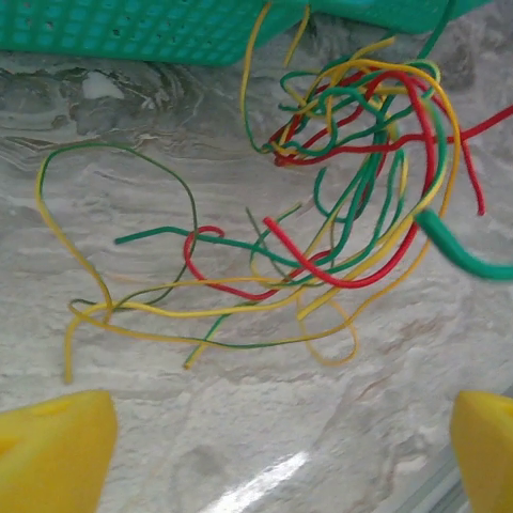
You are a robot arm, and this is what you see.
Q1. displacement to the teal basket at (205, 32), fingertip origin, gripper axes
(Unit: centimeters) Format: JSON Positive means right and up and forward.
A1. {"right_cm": -4.3, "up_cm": 8.4, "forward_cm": 19.1}

